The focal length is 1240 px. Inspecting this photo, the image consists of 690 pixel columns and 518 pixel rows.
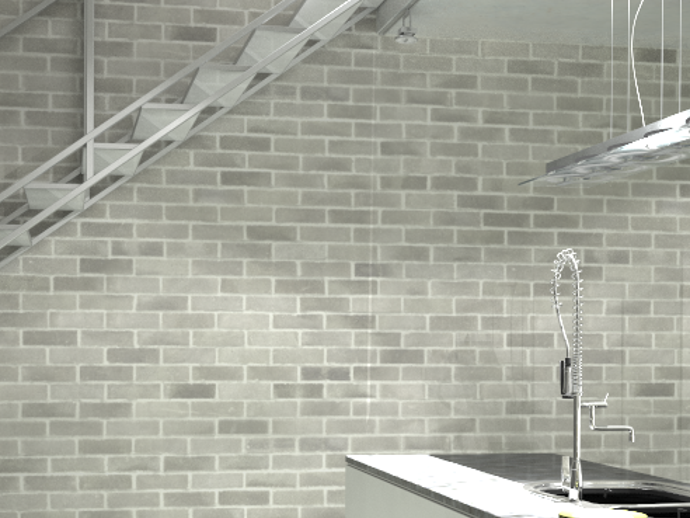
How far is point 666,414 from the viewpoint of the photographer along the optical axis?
659cm

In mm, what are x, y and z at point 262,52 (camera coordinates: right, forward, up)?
(-377, 5744, 936)

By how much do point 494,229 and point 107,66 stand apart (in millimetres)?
2104

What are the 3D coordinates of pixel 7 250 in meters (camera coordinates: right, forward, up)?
(-1.61, 5.90, 0.04)

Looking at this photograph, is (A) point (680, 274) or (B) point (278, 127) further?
(A) point (680, 274)

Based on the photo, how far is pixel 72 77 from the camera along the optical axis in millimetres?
6024

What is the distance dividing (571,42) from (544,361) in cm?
165

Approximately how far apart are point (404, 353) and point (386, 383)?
182 mm

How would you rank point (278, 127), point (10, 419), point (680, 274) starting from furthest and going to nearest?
point (680, 274)
point (278, 127)
point (10, 419)

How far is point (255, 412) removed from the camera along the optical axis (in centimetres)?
611

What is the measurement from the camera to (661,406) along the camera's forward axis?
6.59 m

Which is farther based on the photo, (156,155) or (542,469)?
(156,155)

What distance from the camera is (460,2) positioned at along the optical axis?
229 inches

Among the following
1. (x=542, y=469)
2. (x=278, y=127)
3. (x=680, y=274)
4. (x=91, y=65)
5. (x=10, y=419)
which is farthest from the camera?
(x=680, y=274)

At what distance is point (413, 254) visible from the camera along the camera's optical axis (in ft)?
20.8

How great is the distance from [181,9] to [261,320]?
157 cm

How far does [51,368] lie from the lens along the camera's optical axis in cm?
590

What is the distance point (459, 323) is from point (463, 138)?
94 centimetres

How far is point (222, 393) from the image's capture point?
19.9 ft

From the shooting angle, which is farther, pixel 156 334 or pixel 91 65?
pixel 156 334

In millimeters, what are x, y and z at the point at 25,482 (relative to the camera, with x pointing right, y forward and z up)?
(-1529, 5839, -1067)

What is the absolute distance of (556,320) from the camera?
21.3 feet

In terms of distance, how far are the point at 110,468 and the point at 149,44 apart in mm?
2070
